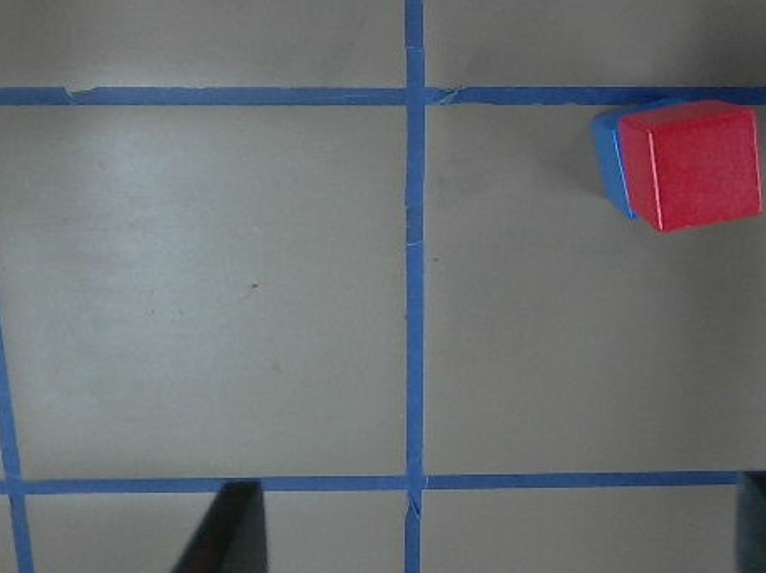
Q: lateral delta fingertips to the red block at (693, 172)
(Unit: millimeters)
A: right 101mm
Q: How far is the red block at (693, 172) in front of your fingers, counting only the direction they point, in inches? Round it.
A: ~8in
